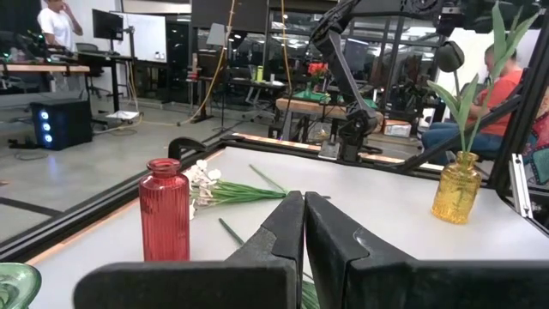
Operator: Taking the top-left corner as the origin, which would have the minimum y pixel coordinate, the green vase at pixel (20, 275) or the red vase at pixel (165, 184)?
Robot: the red vase
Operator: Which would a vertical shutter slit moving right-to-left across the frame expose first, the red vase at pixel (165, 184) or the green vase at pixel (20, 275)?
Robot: the red vase
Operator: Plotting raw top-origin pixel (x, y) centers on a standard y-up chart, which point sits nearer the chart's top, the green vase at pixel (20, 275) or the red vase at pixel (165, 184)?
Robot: the green vase
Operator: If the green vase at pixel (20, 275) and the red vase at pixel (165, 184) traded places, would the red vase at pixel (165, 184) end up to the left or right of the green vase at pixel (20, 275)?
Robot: left
